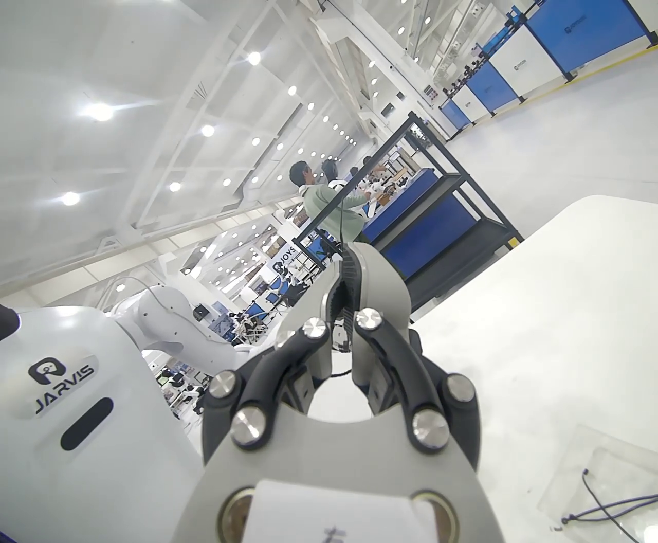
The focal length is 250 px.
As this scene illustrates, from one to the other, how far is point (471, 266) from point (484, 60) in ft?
15.829

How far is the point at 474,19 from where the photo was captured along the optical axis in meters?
4.127

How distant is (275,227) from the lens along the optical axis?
236.57 inches

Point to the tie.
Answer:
(341, 226)

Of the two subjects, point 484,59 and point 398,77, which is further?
point 398,77

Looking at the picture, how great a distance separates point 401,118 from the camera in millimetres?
5628

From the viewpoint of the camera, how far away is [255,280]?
18.426ft

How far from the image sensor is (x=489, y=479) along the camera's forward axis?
0.284 meters

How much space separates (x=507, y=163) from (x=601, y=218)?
2.958 m

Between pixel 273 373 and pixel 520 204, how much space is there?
2.499 metres

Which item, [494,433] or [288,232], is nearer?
[494,433]

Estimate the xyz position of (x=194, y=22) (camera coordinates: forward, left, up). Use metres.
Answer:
(2.862, 1.863, 3.058)

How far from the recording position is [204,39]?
3110 mm

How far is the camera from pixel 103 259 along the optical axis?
3.904 m

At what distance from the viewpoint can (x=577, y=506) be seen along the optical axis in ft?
0.671

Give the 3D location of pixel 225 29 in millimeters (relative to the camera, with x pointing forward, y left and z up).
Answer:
(3217, 1605, 3272)

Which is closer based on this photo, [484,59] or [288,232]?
[484,59]

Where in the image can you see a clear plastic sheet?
(580, 463)

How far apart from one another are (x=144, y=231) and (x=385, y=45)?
19.144 feet
